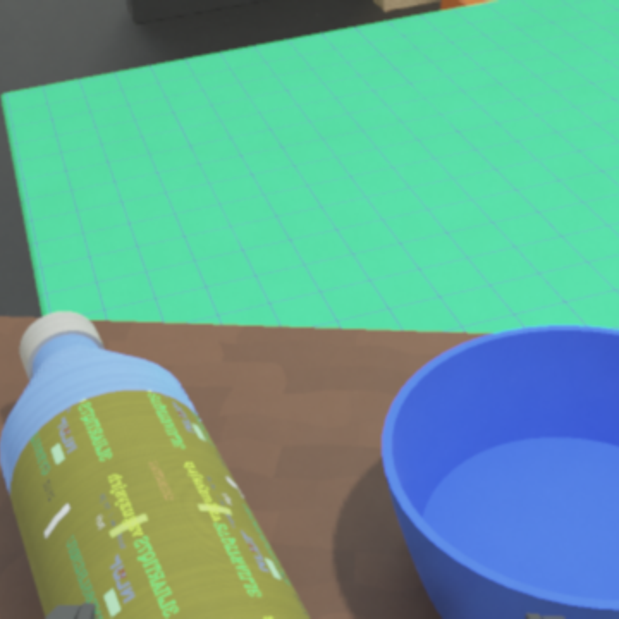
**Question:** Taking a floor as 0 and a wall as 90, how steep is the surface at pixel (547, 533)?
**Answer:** 0 degrees.

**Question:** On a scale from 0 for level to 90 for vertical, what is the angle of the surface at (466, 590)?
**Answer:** 80 degrees.

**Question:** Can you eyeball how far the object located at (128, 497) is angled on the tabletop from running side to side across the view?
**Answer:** 66 degrees.

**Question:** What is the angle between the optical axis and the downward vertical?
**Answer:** 54 degrees.

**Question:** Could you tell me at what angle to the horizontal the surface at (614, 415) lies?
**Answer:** 76 degrees.

